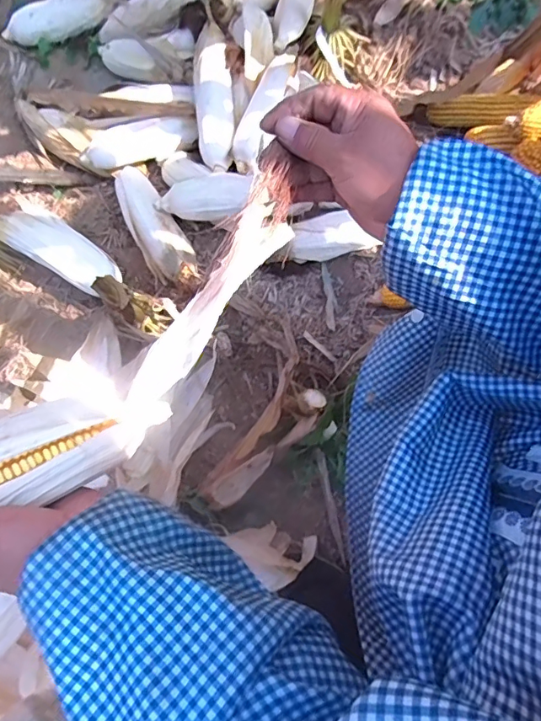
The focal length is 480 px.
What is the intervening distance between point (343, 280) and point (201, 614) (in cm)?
64.4

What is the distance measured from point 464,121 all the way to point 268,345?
0.537m

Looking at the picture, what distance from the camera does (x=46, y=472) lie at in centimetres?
30.5

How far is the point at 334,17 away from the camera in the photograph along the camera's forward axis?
82.4cm

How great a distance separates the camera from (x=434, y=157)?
0.934ft

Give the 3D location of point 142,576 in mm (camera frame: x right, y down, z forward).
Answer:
(-69, 117, 260)

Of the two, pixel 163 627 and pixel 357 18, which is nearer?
pixel 163 627

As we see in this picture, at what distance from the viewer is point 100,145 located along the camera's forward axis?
818mm

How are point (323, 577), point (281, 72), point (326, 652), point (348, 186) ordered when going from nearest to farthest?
point (326, 652) → point (348, 186) → point (323, 577) → point (281, 72)

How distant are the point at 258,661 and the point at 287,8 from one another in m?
0.944

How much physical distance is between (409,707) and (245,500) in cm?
57.3

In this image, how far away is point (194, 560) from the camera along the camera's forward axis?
313 mm

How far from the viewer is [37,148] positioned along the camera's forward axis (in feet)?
2.786

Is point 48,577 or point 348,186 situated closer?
point 48,577

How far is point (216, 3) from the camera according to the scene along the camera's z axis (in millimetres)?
773

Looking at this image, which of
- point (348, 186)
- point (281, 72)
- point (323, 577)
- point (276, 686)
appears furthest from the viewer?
point (281, 72)

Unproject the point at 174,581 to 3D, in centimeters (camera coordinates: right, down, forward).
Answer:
(-5.2, 12.1, 26.3)

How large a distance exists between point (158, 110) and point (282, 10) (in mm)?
276

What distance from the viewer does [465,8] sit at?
933 millimetres

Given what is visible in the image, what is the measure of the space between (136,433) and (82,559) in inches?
3.80

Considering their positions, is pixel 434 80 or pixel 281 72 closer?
pixel 281 72

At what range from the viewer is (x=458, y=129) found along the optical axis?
858mm

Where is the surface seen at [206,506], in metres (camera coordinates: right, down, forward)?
(-0.094, 0.212, 0.698)
